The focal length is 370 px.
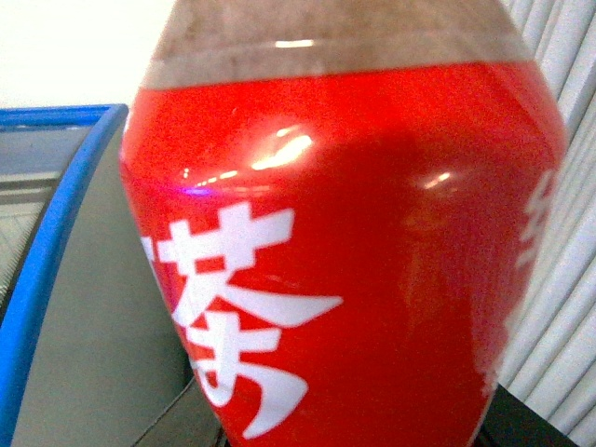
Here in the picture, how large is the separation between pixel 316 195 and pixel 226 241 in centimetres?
1.9

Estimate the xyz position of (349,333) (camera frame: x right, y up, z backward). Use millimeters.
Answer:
(9, -18, -64)

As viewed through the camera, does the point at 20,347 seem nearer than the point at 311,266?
No

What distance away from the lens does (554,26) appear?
0.31 meters

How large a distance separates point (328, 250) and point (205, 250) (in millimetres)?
24

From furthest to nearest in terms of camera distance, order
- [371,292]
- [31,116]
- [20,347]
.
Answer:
[31,116] → [20,347] → [371,292]

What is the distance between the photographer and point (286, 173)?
0.225ft

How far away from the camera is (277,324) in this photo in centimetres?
6.6

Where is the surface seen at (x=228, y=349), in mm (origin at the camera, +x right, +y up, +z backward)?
(-13, -23, -69)

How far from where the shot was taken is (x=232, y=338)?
0.07m

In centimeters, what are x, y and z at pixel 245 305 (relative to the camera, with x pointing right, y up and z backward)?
(-1.0, -1.4, -6.8)

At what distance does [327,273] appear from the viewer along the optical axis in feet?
0.21

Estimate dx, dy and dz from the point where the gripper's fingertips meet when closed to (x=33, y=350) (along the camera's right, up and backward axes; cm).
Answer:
(-25.2, -9.0, -23.7)

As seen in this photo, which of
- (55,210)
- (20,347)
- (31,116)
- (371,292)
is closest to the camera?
(371,292)

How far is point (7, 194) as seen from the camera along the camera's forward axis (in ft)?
1.61

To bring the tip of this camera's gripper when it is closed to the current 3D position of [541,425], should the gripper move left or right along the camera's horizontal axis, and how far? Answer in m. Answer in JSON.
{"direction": "right", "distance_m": 0.033}

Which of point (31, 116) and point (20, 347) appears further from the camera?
point (31, 116)

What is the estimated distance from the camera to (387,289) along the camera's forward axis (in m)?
0.07

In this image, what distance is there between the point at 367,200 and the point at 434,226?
14 millimetres

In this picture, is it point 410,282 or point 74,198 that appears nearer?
point 410,282

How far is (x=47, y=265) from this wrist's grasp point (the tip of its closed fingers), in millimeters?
400

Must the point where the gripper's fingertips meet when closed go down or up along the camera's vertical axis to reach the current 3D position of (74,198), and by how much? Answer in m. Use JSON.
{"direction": "up", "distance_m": 0.060}

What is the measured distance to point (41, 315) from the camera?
0.36 m

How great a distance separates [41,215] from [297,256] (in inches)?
20.07

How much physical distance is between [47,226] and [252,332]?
1.536 feet

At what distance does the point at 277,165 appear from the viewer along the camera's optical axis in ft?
0.23

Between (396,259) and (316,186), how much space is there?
1.9 cm
